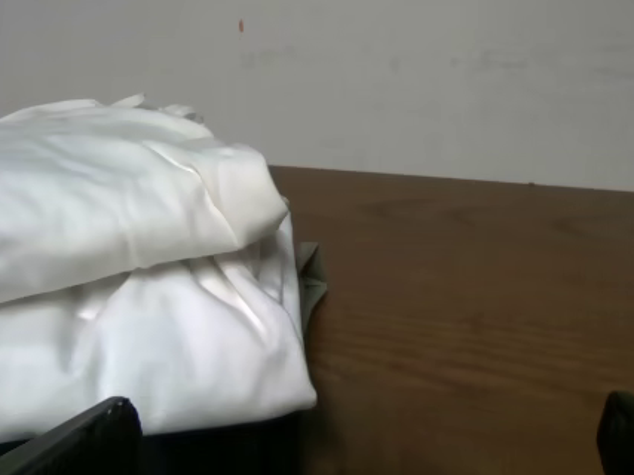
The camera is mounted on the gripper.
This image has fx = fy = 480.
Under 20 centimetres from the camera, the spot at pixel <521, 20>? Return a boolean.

False

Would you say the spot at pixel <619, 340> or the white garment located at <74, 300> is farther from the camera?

The spot at pixel <619, 340>.

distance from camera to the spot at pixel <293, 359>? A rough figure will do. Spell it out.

Nineteen centimetres.

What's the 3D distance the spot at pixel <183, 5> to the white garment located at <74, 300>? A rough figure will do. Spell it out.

Forty-seven centimetres.

